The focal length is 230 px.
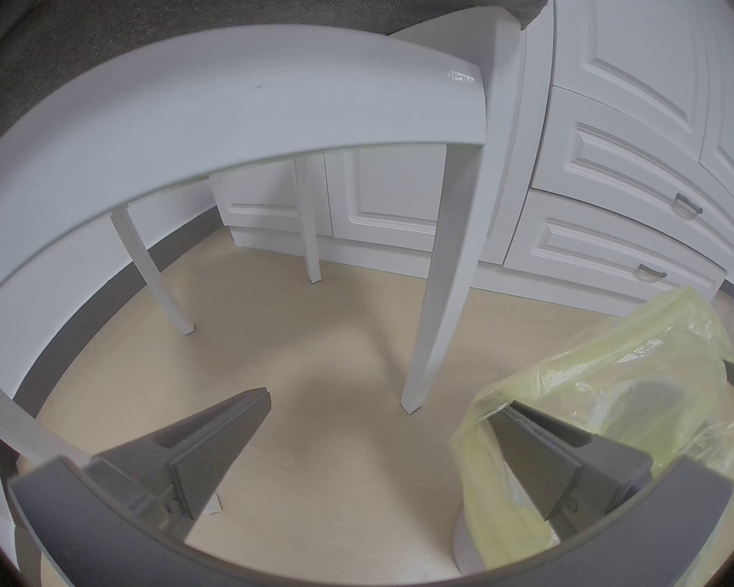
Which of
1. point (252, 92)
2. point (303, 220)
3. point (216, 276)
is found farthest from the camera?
point (216, 276)

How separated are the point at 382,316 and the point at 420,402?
0.205 m

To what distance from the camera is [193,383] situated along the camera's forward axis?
34.8 centimetres

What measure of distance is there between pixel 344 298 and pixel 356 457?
1.061 feet

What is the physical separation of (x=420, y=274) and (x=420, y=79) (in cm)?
50.6

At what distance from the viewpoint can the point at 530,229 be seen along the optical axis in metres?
0.377

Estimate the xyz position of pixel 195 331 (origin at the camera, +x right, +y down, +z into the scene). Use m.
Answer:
(-0.389, 0.091, 0.437)

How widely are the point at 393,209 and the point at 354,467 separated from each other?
18.06 inches

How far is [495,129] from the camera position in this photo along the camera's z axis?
8.5cm

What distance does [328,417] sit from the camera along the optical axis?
320 mm

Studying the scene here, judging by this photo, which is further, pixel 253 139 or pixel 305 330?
pixel 305 330

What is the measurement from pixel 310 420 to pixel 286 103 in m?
0.370

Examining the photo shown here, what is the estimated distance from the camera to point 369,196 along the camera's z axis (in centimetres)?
44.7

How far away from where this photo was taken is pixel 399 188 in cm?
41.6

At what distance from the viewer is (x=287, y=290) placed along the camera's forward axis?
536 millimetres

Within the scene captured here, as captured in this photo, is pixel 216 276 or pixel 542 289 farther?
pixel 216 276

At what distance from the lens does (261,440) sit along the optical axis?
11.35 inches

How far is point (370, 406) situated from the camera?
1.091 feet

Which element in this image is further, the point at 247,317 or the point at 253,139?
the point at 247,317

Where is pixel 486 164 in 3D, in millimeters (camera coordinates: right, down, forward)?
(61, -65, 96)

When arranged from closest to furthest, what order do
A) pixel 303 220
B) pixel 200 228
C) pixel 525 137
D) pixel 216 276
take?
pixel 525 137, pixel 303 220, pixel 216 276, pixel 200 228

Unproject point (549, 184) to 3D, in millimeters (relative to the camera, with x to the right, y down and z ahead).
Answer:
(326, -192, 307)

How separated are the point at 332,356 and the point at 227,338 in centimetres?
23.1
